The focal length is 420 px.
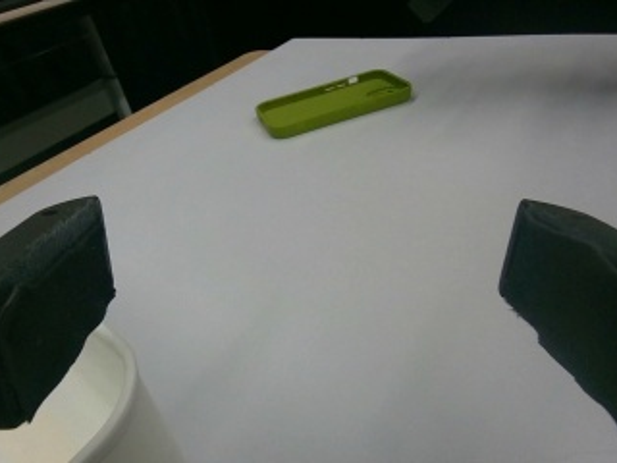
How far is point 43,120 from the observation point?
1.612 m

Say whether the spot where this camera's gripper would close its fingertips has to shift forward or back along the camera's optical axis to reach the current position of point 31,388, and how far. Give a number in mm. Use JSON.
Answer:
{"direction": "back", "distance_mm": 48}

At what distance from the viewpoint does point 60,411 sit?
188 millimetres

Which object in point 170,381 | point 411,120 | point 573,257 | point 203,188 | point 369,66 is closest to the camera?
point 573,257

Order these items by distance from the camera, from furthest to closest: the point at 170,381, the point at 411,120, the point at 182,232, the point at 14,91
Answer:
1. the point at 14,91
2. the point at 411,120
3. the point at 182,232
4. the point at 170,381

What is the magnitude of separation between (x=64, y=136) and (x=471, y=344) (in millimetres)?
1916

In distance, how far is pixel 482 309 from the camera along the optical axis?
0.221 m

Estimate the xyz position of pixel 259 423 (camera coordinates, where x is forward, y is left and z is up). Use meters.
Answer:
(0.187, 0.022, -0.087)

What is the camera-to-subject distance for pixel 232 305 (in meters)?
0.245

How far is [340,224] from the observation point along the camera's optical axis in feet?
0.960

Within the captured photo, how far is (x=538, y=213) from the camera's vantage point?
0.267 ft

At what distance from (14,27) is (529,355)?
127.2 cm

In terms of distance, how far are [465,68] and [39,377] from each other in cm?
51.7

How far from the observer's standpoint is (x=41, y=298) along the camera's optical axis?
66mm

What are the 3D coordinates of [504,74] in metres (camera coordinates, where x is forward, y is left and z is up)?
(0.456, -0.205, 0.166)

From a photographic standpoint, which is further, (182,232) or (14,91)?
(14,91)

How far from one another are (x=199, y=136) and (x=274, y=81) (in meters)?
0.154

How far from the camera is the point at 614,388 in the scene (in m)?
0.069

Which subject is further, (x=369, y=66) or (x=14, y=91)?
(x=14, y=91)

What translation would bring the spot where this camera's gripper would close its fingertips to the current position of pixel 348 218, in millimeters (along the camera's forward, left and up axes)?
(185, -26, 11)

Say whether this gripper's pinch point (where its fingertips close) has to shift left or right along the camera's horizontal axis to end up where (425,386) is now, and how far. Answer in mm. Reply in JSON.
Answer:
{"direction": "right", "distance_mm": 51}

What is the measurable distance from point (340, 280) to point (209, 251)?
0.096 meters

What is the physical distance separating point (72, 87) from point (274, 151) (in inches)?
71.97

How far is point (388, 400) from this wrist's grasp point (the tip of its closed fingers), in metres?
0.112

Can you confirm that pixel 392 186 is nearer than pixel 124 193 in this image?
Yes

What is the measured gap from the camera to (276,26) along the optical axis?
152.7 centimetres

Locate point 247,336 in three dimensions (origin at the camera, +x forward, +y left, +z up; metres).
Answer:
(0.226, 0.033, -0.057)
